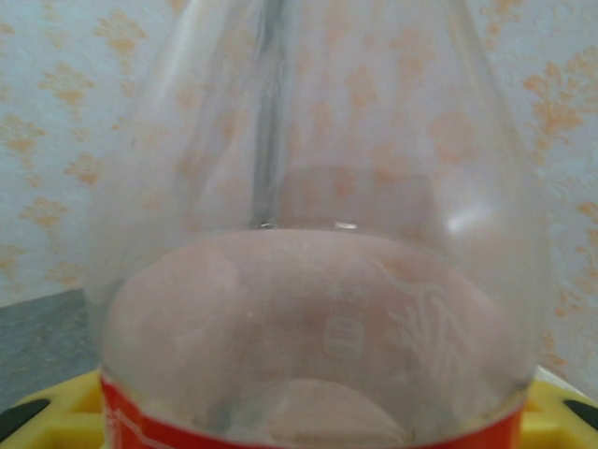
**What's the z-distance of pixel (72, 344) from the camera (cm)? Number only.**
54.8

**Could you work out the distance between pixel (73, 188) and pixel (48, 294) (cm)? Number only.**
20.9

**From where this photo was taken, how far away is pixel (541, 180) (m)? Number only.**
0.259

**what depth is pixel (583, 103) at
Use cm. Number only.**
22.8

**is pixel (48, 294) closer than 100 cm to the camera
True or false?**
true

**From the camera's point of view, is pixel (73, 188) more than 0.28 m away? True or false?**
true

